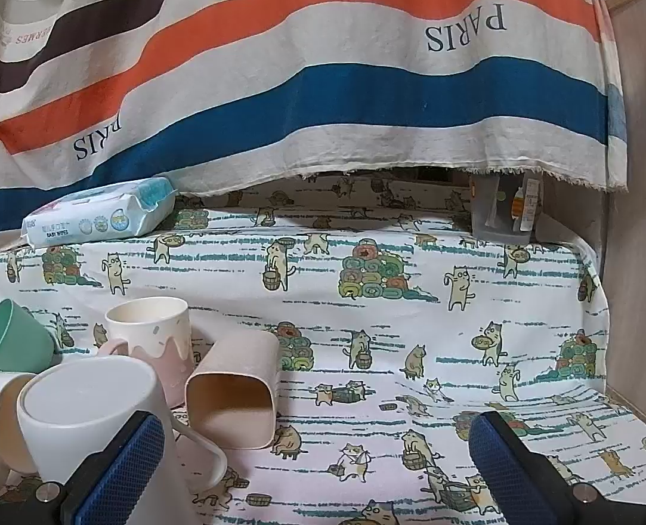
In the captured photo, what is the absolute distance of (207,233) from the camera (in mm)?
396

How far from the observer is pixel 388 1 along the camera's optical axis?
326 mm

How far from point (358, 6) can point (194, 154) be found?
26.4 cm

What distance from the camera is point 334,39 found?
1.058 ft

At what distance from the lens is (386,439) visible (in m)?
0.272

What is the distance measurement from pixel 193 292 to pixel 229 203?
0.188 m

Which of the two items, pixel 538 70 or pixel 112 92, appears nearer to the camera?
pixel 538 70

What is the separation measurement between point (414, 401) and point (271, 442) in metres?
0.155

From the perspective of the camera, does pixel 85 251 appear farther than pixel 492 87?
Yes

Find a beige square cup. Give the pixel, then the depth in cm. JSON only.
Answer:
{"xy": [237, 393], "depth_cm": 31.7}

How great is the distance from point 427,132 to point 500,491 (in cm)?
38.4

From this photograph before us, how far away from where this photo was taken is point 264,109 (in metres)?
0.392

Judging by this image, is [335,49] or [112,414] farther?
[335,49]

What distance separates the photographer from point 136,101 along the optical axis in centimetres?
41.9

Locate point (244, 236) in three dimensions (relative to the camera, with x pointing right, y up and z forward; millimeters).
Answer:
(-84, 29, 388)

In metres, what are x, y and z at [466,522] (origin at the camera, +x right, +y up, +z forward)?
(0.093, -0.162, 0.177)

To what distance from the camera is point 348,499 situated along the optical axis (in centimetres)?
20.5

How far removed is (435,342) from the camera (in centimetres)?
39.9
